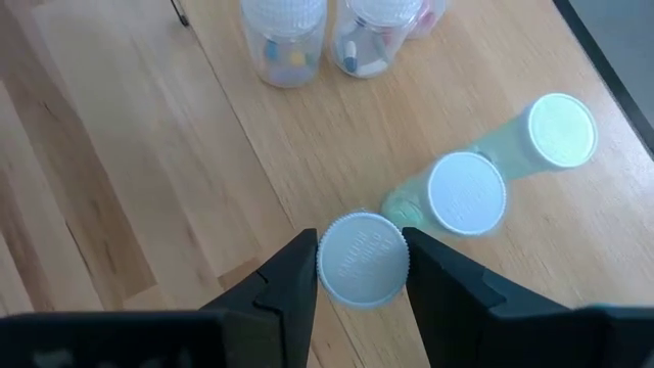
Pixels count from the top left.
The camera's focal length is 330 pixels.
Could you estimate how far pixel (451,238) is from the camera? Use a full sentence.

The distance between the lens and pixel (451,238) is 163 millimeters.

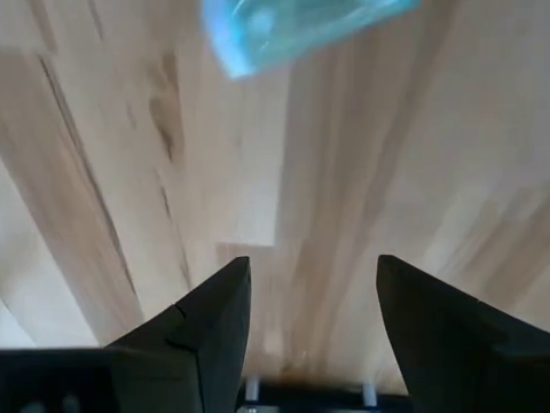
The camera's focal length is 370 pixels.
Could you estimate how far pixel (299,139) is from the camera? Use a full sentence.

The distance between the lens and pixel (299,139) is 164 millimeters.

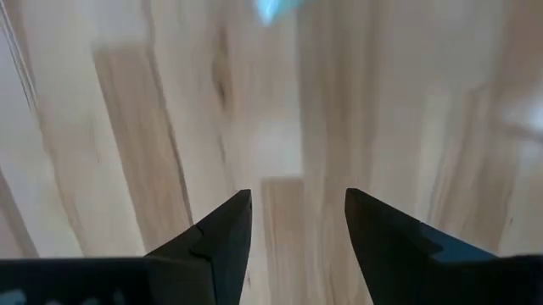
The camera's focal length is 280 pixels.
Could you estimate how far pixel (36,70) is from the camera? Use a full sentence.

The distance between the lens and pixel (36,70) is 174 millimeters.

